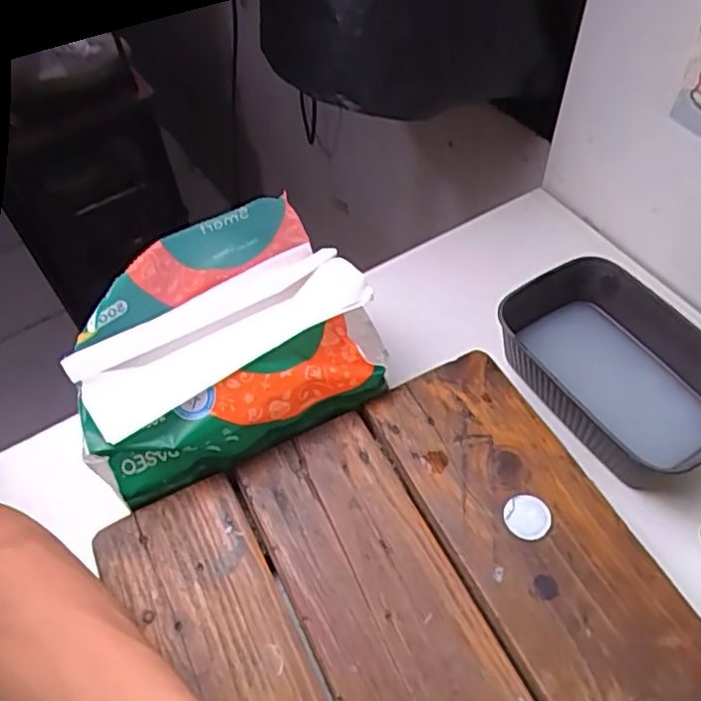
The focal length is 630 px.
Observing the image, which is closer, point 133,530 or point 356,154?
point 133,530

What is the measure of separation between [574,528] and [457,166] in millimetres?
600

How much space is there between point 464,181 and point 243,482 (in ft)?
2.047

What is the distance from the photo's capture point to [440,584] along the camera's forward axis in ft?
1.173

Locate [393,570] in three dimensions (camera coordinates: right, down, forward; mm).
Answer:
(25, 126, 363)

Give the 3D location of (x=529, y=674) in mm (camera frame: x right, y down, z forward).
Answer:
(93, 168, 329)

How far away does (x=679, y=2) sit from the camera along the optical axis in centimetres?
41.8

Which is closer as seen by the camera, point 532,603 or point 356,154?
point 532,603

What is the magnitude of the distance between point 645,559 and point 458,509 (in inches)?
4.28

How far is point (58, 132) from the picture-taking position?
112.5 cm

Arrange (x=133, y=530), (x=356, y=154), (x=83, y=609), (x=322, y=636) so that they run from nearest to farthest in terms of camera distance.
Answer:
(x=83, y=609) → (x=322, y=636) → (x=133, y=530) → (x=356, y=154)

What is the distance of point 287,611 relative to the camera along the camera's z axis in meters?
0.352

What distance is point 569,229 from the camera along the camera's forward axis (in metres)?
0.588

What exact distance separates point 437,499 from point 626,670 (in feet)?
0.431

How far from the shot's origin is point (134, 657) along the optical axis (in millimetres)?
285

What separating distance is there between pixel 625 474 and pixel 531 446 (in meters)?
0.080

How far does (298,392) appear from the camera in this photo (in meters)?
0.392

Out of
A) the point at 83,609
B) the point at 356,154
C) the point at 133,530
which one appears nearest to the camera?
the point at 83,609

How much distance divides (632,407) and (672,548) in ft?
0.344

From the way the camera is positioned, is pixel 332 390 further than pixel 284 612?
Yes

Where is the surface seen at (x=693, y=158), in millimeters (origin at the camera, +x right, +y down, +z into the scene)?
(255, -142, 471)

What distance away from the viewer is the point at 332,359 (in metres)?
0.414

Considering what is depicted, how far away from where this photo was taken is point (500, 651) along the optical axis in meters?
0.337
